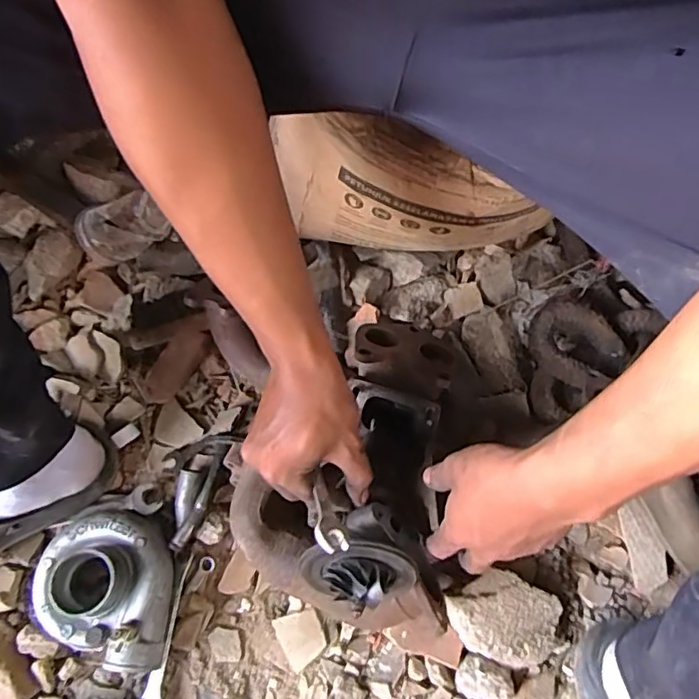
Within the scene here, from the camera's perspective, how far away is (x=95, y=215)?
64.9 cm

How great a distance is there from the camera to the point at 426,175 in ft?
1.614

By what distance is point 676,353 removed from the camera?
0.871 feet

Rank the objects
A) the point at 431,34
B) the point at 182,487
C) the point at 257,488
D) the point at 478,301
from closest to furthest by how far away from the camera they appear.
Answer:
the point at 431,34 → the point at 257,488 → the point at 182,487 → the point at 478,301

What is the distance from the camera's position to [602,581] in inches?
22.79

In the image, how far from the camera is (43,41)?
320 millimetres

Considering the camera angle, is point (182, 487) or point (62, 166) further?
point (62, 166)

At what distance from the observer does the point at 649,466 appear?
0.959 ft

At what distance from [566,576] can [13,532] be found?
539 mm

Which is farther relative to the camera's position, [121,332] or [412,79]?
[121,332]

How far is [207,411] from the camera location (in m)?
0.637

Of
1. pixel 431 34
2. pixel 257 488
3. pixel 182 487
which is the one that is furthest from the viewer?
pixel 182 487

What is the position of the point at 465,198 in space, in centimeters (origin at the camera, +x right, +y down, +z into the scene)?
(10.1, -13.1, 49.8)

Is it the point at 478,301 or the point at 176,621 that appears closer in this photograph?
the point at 176,621

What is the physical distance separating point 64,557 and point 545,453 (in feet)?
1.496

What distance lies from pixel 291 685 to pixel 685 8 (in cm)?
59.4

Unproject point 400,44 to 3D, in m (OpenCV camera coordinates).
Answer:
(0.029, -0.173, 0.326)

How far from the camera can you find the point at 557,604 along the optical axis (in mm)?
551

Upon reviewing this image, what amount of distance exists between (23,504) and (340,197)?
0.407 m

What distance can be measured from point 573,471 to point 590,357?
0.328 metres

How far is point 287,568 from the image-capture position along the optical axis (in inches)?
20.04

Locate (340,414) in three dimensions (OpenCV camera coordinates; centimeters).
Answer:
(-0.7, 4.8, 41.9)

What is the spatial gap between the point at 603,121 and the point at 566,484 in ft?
0.652
